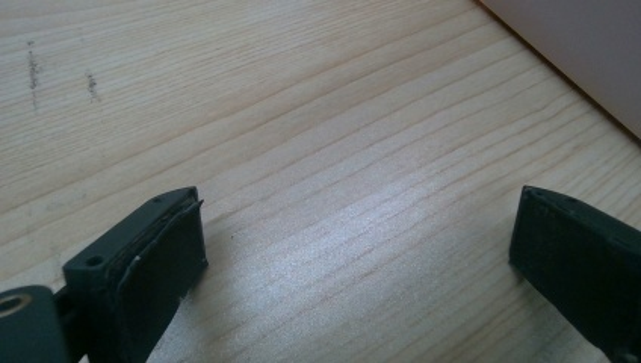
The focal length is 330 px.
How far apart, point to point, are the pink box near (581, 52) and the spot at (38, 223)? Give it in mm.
Just about 202 mm.
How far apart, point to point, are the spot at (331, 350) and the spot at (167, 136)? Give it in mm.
Just about 92 mm.
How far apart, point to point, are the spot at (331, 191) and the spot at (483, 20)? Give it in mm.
Just about 110 mm.
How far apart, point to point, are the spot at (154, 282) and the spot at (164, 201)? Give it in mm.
Just about 19 mm.
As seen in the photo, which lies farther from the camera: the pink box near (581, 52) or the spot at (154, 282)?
The pink box near (581, 52) is the more distant one.
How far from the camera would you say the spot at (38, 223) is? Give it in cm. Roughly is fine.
Close to 11 cm.
